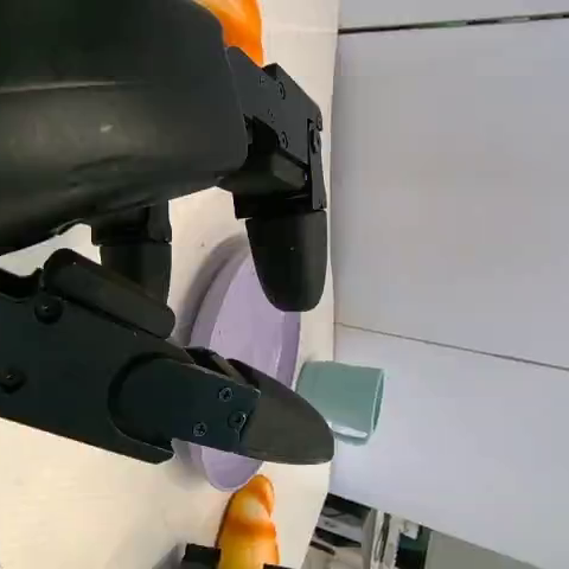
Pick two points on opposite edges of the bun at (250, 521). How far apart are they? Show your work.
True size ~ 4.9 cm
Opposite edges: (221, 523), (274, 520)
Size in pixels = sqrt((274 - 221)**2 + (523 - 520)**2) = 53 px
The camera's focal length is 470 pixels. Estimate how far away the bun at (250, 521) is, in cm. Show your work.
Depth = focal length * true size / size in pixels = 470 * 4.9 / 53 = 43.5 cm
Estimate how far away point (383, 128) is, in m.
0.575
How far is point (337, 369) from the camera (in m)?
0.591
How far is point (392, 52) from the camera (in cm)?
53.6
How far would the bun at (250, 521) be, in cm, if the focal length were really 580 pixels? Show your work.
Depth = focal length * true size / size in pixels = 580 * 4.9 / 53 = 53.6 cm
